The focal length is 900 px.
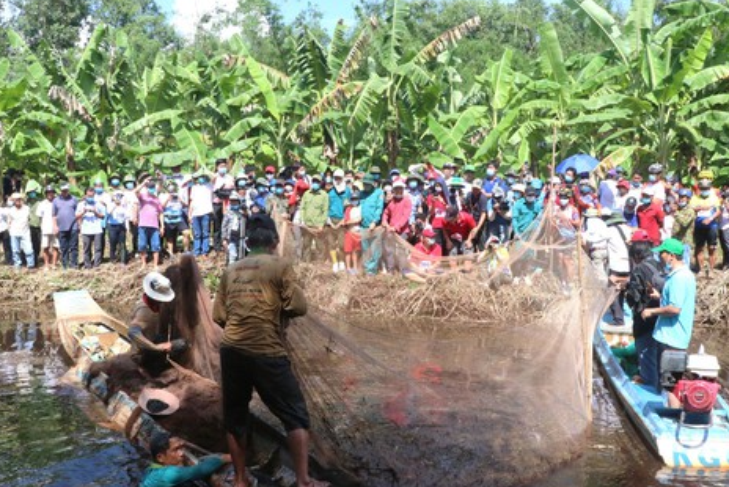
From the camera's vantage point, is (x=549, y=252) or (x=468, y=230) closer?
(x=549, y=252)

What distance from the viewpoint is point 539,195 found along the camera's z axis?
14895 millimetres

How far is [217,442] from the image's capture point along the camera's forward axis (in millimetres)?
8150

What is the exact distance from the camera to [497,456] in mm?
7360

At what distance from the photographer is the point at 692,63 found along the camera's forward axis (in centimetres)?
1676

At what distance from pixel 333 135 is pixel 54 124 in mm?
6439

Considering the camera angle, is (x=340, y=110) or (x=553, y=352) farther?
(x=340, y=110)

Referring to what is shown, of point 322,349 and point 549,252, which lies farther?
point 549,252

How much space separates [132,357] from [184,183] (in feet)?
28.3

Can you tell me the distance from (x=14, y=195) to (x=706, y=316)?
498 inches

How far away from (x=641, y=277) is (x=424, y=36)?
116ft

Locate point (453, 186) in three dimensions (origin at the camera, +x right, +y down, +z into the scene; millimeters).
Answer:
(1507, -973, 15245)

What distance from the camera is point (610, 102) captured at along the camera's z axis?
1758 centimetres

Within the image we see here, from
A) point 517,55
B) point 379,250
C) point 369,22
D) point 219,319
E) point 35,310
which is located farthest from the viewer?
point 517,55

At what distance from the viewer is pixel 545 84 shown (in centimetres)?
1873

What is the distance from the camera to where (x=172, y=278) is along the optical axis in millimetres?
8602

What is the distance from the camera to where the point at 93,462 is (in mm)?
7905

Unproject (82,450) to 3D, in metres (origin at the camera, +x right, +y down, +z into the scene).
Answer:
(-2.59, 1.90, 8.24)

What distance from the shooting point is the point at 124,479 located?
7503mm

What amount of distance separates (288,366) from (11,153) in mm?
17562

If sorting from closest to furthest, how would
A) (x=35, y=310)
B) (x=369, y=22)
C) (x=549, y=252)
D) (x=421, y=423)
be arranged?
(x=421, y=423)
(x=549, y=252)
(x=35, y=310)
(x=369, y=22)

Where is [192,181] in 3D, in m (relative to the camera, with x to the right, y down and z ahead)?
(-3.38, -1.22, 17.71)

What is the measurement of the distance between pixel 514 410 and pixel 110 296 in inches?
394
